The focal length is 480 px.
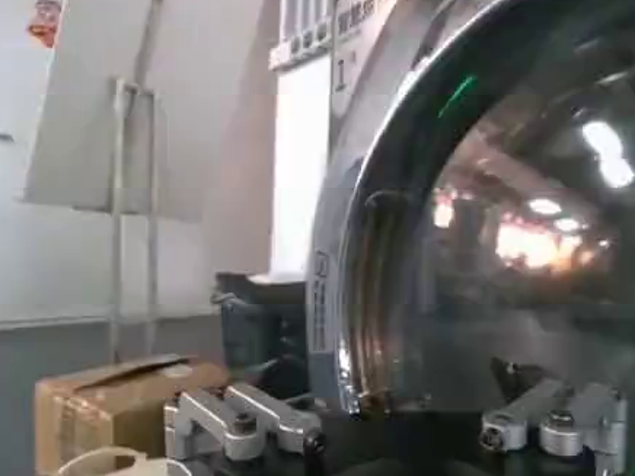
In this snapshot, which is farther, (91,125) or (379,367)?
(91,125)

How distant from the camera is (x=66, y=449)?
42.70 inches

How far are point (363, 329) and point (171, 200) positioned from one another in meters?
1.303

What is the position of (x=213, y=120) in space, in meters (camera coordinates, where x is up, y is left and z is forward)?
(0.387, 0.337, 1.614)

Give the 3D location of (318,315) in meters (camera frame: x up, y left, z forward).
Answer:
(-0.067, -0.002, 0.415)

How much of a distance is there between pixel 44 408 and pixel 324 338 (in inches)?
39.95

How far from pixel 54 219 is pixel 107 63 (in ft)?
6.442

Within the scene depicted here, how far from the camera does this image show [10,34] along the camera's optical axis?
2873 mm

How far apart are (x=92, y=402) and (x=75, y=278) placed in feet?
7.320

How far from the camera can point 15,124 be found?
2884 millimetres

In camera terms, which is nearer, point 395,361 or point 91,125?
point 395,361

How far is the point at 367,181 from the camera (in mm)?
375

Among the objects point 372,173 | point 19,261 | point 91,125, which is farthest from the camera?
point 19,261

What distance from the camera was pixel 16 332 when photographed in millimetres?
2763

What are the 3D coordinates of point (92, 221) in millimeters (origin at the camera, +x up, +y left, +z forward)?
(97, 1391, 3102)

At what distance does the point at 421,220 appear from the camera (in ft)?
1.302

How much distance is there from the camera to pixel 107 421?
100.2cm

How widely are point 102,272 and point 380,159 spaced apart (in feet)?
10.225

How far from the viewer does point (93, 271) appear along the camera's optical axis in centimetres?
310.8

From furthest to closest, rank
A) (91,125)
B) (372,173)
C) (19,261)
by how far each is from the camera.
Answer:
(19,261), (91,125), (372,173)

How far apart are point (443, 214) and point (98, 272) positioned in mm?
3115

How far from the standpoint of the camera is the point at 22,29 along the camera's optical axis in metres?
2.901

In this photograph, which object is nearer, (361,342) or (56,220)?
(361,342)
